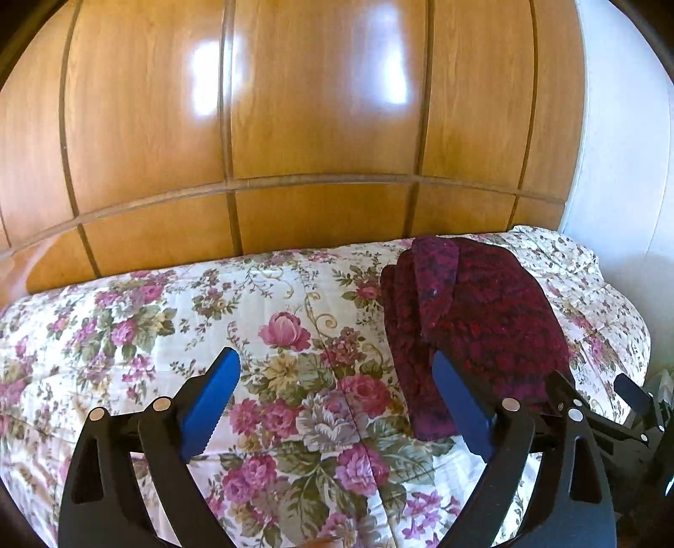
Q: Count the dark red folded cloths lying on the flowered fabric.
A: One
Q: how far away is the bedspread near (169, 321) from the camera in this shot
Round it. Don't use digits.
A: thirty-three centimetres
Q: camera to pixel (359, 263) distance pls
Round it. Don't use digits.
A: forty-six centimetres
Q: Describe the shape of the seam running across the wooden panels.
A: A gently curved line
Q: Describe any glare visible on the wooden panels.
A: Bright white reflections near the top
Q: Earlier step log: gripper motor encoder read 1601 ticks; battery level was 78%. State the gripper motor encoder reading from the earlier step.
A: The gripper motor encoder read 1601 ticks.
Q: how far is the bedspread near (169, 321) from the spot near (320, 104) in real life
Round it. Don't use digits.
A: forty-four centimetres
